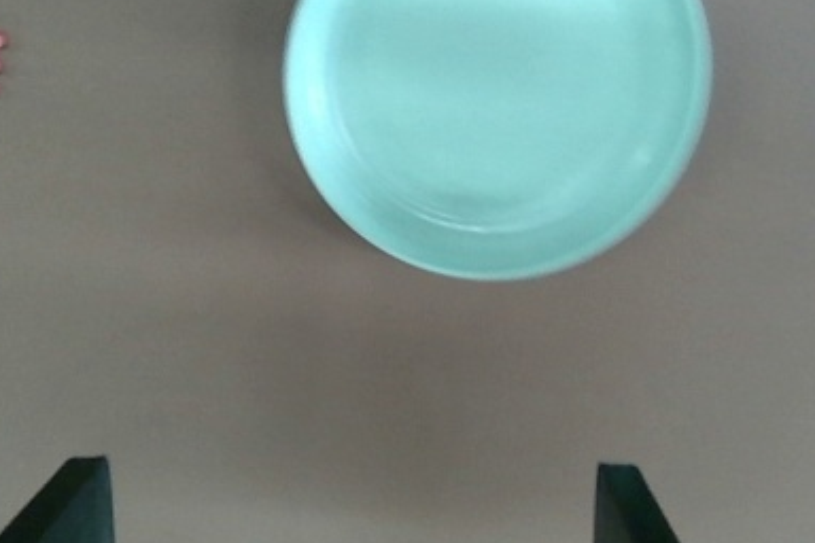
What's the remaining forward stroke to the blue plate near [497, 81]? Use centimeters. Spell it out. Twenty-six centimetres.
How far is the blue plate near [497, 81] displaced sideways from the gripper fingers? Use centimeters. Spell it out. Right five centimetres.
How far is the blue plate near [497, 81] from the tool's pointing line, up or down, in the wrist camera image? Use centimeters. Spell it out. Up eight centimetres.
